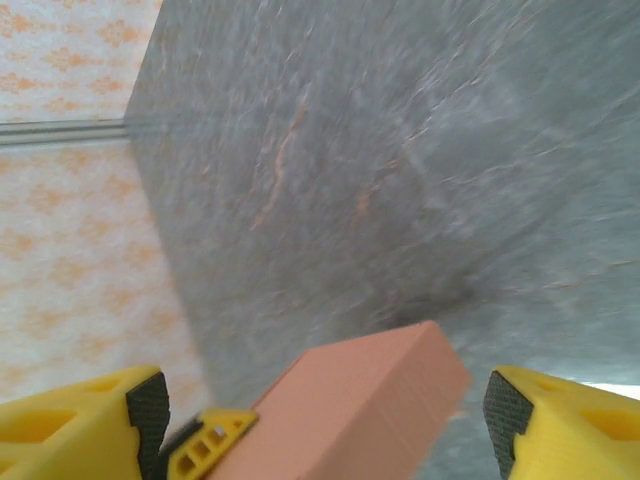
1. Tell me the sideways offset of the salmon-orange thin-card paper box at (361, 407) relative to the end effector. Use m. Format: JSON Count right as positive.
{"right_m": 0.016}
2. What is the projected distance from the fingertips to the salmon-orange thin-card paper box along the approach direction? Use m. Format: JSON
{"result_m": 0.050}
3. What up/down adjustment of the end effector, in its own frame, centers it on the salmon-orange thin-card paper box? Use m. Format: JSON Positive means up.
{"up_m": -0.066}
